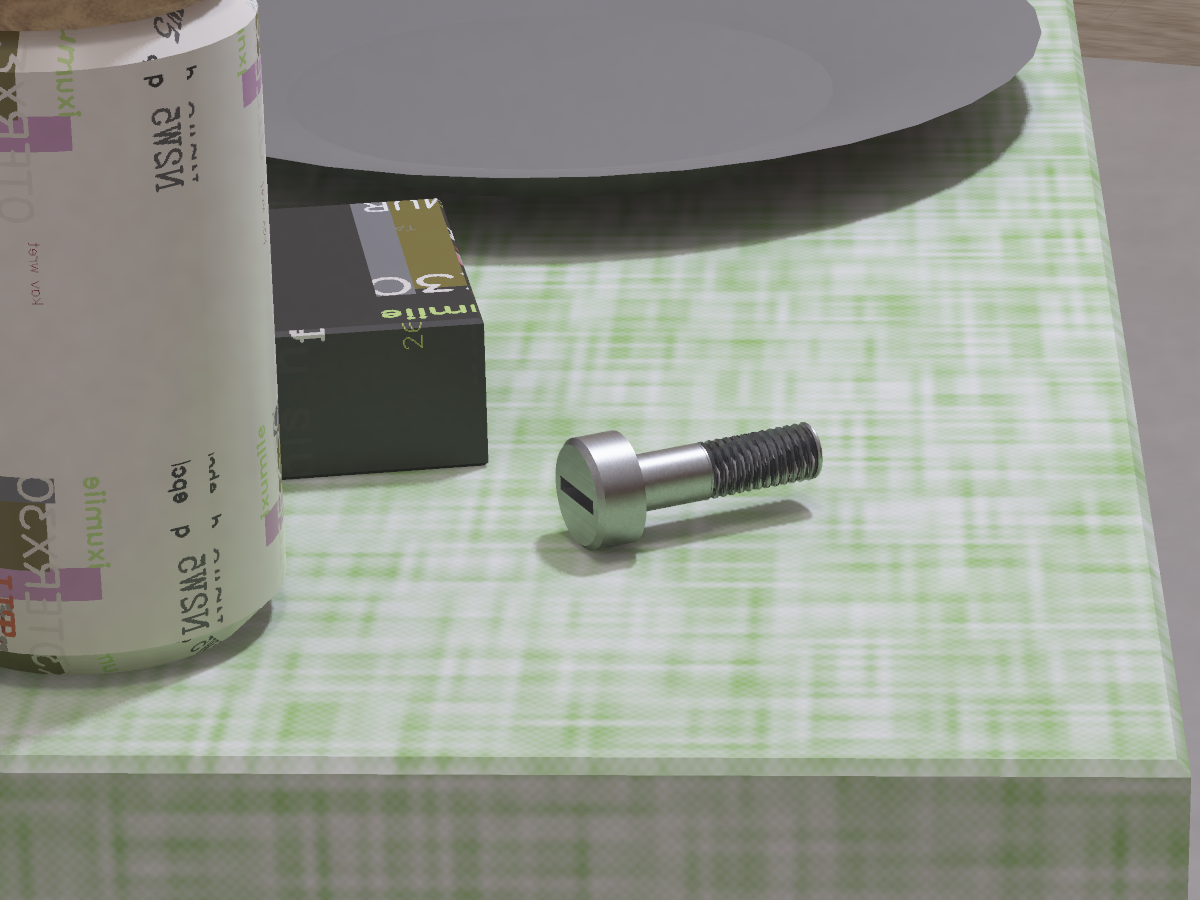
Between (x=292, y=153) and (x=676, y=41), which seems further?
(x=676, y=41)

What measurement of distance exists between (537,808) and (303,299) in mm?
143

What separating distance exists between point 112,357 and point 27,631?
47mm

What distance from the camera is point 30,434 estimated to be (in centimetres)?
69.7

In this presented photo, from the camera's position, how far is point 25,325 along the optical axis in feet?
2.265

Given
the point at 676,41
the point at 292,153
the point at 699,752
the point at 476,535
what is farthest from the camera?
the point at 676,41

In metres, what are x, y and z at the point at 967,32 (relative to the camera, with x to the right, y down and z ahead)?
(0.079, -0.090, 0.990)

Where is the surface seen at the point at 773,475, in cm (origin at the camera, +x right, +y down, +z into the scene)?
(2.9, 0.4, 76.8)

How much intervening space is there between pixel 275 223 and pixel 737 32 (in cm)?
21.9

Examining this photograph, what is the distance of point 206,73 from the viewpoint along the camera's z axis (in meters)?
0.688

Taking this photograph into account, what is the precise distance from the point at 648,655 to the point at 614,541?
1.56 inches

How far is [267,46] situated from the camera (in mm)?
1013

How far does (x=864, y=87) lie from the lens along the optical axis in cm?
97.8

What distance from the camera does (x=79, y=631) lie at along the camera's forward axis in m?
0.708

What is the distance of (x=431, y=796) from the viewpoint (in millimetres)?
687

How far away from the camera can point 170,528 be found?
70.7 centimetres

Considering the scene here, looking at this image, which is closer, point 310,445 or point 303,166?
point 310,445
